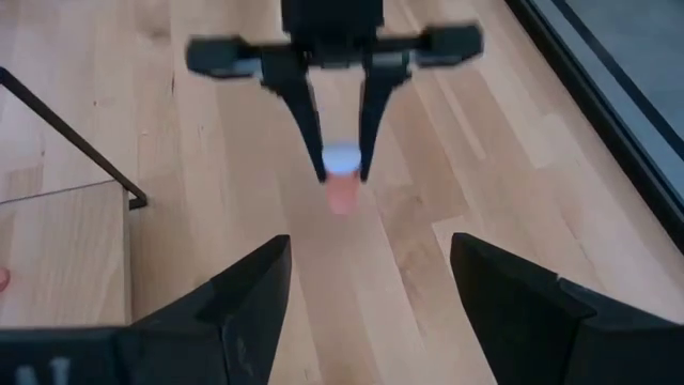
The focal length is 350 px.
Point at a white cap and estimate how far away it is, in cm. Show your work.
Pixel: (340, 153)
Edge pixels: (323, 159), (360, 159)
Apparent size = 360 − 323 = 37 px
Actual size ≈ 2.5 cm
Distance = focal length × actual size / apparent size = 350 × 2.5 / 37 = 23.6 cm
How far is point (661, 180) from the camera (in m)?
0.369
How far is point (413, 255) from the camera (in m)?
0.341
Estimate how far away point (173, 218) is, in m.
0.344
